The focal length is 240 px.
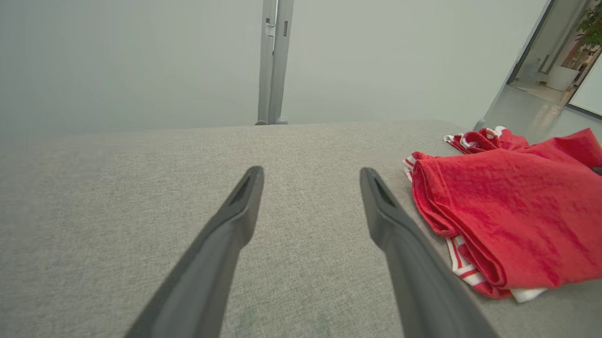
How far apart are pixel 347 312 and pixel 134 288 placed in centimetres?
14.3

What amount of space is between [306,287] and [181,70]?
0.563 metres

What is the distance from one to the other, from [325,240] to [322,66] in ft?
1.924

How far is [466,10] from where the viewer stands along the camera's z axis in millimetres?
725

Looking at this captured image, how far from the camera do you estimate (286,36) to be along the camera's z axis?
594 millimetres

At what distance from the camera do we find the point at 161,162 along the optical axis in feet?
0.862

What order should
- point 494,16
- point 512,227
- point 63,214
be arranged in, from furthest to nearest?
1. point 494,16
2. point 512,227
3. point 63,214

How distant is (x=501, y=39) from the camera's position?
32.80 inches

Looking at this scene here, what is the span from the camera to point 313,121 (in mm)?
769

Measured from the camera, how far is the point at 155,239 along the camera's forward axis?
184 millimetres

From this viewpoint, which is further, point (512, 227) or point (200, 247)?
point (512, 227)

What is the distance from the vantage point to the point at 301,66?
651 millimetres

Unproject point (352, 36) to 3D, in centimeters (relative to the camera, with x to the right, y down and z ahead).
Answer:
(14.5, -36.9, 65.1)

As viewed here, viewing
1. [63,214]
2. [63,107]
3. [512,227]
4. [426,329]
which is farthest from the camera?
[63,107]

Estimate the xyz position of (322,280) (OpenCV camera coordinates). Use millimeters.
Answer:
(16, 83, 178)

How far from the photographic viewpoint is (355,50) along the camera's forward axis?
0.678m

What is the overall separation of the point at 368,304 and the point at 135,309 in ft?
0.500

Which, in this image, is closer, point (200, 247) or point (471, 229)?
point (200, 247)

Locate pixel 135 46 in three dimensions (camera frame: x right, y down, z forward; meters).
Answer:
(-0.350, -0.259, 0.486)

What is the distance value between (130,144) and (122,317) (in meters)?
0.216

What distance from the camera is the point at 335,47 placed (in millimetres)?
654

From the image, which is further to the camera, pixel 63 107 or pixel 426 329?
pixel 63 107

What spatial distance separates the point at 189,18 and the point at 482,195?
60.5 centimetres
